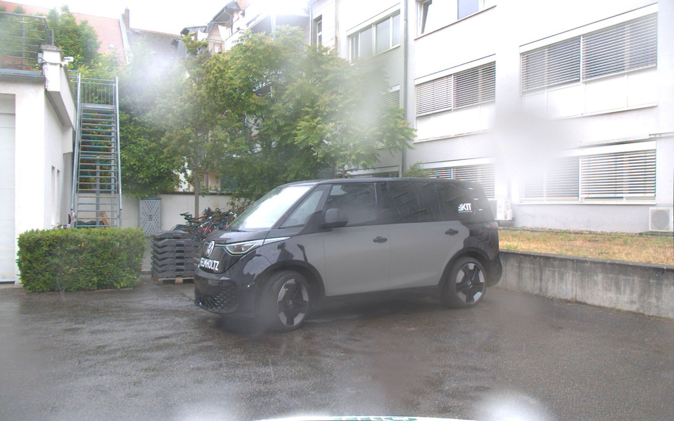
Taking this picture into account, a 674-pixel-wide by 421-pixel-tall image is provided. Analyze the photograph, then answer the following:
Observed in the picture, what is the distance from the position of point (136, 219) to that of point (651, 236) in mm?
18308

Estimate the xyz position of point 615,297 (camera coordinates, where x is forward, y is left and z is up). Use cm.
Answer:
(822, -396, -125)

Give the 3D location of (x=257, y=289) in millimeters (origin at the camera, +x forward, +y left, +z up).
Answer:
(7217, 1084, -996)

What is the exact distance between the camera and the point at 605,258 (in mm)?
8450

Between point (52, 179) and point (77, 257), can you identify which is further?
point (52, 179)

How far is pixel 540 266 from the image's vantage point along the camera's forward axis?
9406 millimetres

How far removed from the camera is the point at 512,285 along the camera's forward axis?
32.6 ft

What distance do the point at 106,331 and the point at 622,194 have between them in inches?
477

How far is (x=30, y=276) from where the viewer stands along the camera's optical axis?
9555mm

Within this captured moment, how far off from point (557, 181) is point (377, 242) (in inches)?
519

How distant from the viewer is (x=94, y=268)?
32.5 feet

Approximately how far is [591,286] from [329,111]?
465 inches

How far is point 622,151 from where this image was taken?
1412 cm

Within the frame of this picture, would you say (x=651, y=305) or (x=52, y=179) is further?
(x=52, y=179)

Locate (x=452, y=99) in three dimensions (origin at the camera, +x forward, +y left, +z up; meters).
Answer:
(19.80, -3.85, 3.59)

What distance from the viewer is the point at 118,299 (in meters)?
10.1

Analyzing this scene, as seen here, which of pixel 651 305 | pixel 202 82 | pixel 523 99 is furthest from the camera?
pixel 202 82

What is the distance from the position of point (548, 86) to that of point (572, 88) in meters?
0.78

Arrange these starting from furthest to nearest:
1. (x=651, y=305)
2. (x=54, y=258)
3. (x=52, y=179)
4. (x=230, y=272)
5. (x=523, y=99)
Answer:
(x=523, y=99)
(x=52, y=179)
(x=54, y=258)
(x=651, y=305)
(x=230, y=272)

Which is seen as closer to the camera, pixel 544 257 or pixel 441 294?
pixel 441 294

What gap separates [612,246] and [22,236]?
10264mm

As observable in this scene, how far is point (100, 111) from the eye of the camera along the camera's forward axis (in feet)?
66.4

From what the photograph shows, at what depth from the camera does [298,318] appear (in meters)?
7.12
